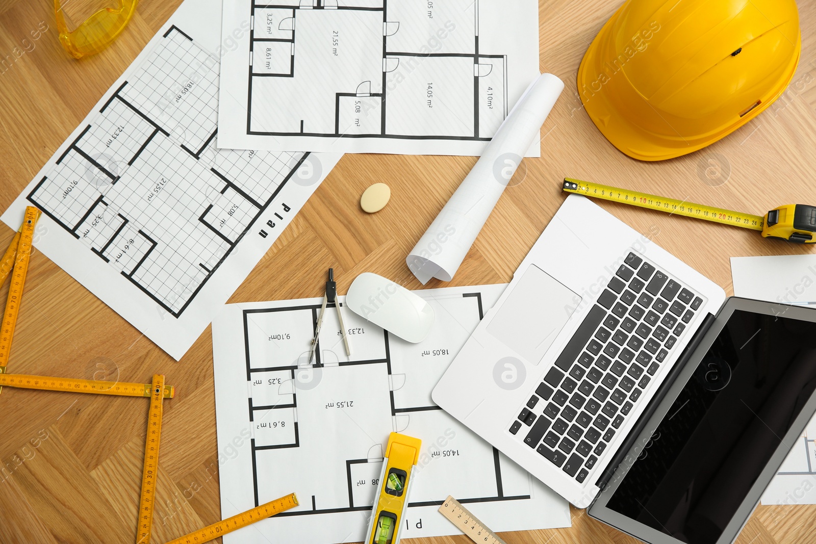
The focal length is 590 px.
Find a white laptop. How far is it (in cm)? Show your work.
Pixel: (577, 349)
Opposite edges: (511, 457), (655, 229)
Size in the image = sqrt((655 - 511)**2 + (457 - 229)**2) = 270 px
Real size ~ 33.6 cm
Distance from the camera = focal length * real size / size in the image = 590 * 33.6 / 270 = 73.4 cm
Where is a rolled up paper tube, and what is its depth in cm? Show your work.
Pixel: (482, 186)
Opposite edges: (420, 281), (556, 77)
Size in the image = sqrt((556 - 420)**2 + (281 - 77)**2) = 245 px
Real size ~ 30.5 cm
Distance from the camera = focal length * real size / size in the image = 590 * 30.5 / 245 = 73.4 cm
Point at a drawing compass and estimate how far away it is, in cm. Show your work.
Pixel: (322, 311)
Opposite edges: (310, 364), (333, 268)
Size in the image = sqrt((333 - 310)**2 + (364 - 268)**2) = 99 px
Real size ~ 12.4 cm
Distance from the camera = focal length * real size / size in the image = 590 * 12.4 / 99 = 73.9 cm
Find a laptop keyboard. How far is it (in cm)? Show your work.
Pixel: (606, 367)
Opposite edges: (546, 458), (667, 274)
Size in the image = sqrt((667 - 546)**2 + (458 - 274)**2) = 220 px
Real size ~ 27.4 cm
Distance from the camera = focal length * real size / size in the image = 590 * 27.4 / 220 = 73.5 cm
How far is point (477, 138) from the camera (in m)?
0.771
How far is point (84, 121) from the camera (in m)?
0.773
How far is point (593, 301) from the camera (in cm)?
73.9
